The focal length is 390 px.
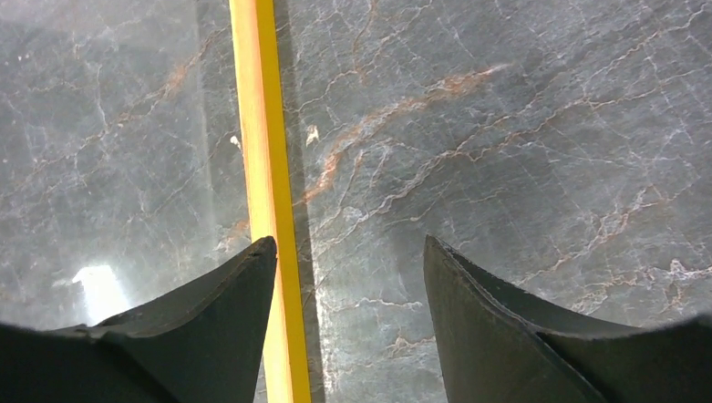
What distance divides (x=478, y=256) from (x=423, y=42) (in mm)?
107

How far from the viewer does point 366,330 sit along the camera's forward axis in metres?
0.21

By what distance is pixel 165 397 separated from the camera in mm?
63

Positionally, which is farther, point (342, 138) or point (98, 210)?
point (98, 210)

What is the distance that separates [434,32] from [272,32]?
0.09 meters

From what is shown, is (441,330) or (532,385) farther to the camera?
(441,330)

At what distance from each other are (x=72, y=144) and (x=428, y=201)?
0.24 metres

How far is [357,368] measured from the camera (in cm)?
20.8

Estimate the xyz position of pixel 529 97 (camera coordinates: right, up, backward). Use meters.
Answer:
(0.079, 0.048, -0.180)

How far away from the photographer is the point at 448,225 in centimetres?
19.2

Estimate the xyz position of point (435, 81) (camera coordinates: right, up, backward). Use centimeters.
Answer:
(3.9, 5.8, -19.1)

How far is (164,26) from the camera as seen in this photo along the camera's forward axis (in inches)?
9.27

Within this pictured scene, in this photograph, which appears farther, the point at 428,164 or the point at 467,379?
the point at 428,164

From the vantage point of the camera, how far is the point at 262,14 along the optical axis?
20.7 cm

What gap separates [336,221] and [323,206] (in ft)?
0.04

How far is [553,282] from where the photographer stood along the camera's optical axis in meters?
0.18

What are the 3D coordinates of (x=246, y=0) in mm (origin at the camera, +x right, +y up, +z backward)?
(-57, 106, -205)

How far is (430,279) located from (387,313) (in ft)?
0.24

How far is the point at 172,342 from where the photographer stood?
0.06 meters

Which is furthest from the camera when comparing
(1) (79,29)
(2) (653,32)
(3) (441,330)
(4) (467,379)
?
(1) (79,29)

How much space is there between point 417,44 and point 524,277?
0.403 ft

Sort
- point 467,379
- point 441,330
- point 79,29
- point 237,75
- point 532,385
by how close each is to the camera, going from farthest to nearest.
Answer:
1. point 79,29
2. point 237,75
3. point 441,330
4. point 467,379
5. point 532,385

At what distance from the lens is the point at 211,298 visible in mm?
86
